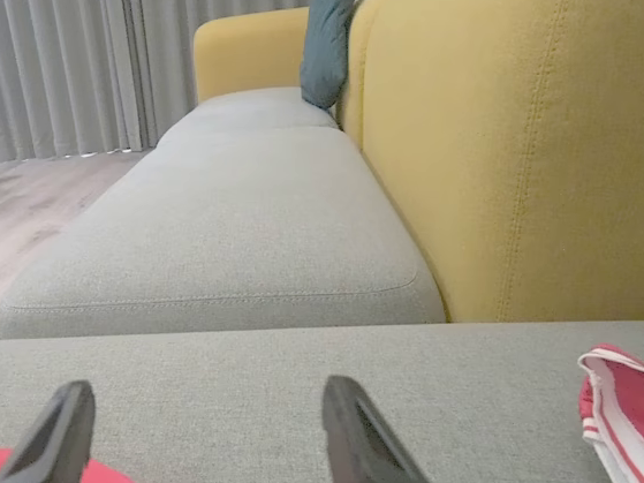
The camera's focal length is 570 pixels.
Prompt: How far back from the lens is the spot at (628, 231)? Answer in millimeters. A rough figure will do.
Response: 585

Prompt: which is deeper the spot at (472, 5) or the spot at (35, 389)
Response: spot at (472, 5)

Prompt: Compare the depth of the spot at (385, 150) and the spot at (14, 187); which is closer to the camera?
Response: spot at (385, 150)

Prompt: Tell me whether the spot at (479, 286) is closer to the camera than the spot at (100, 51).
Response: yes

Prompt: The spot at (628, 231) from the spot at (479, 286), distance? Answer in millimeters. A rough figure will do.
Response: 138

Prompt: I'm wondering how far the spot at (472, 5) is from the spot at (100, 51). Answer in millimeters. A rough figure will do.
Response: 3475

